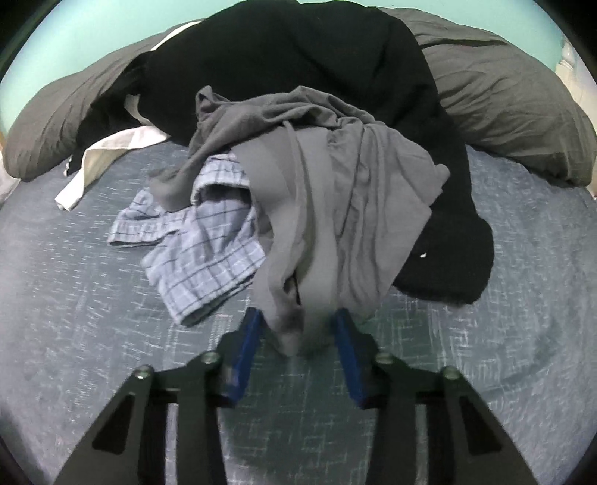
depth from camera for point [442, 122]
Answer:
7.9 inches
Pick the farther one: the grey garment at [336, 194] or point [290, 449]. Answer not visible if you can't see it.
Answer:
The grey garment at [336, 194]
